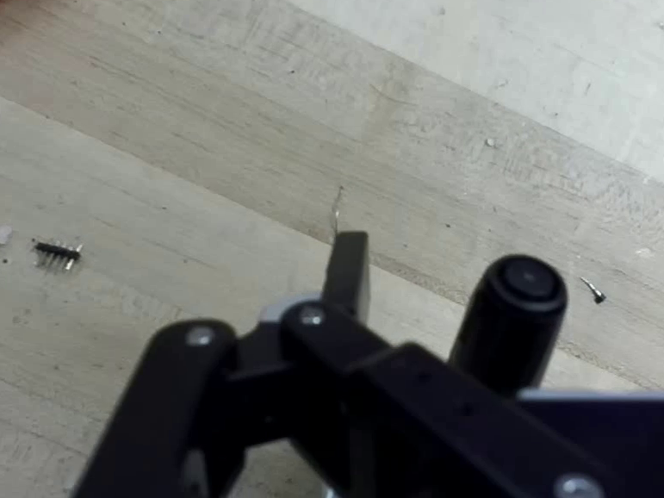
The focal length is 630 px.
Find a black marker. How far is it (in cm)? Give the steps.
Position in the image: (511, 327)
Opposite edges: (466, 306), (557, 341)
Span in the image = √((557 - 466)² + (341 - 306)²) = 97 px
Real span ≈ 2.0 cm
Depth = focal length × real span / span in the image = 630 × 2.0 / 97 = 13.0 cm
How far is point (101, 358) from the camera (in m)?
0.230
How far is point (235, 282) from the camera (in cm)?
24.7
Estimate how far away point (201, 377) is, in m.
0.096
